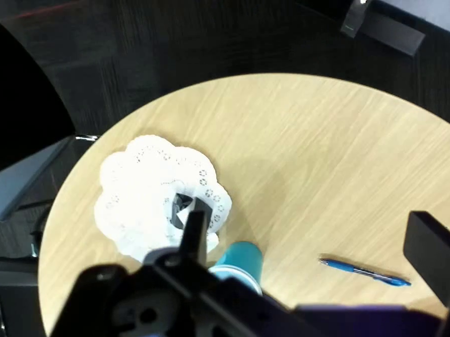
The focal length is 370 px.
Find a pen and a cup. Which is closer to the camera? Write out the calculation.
Pen: pixel (390, 280), depth: about 57.4 cm
Cup: pixel (238, 265), depth: about 51.8 cm
Compare the depths: 51.8 < 57.4
Closer: cup
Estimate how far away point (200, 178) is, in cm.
59.3
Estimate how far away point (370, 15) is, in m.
1.068
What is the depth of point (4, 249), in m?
1.807
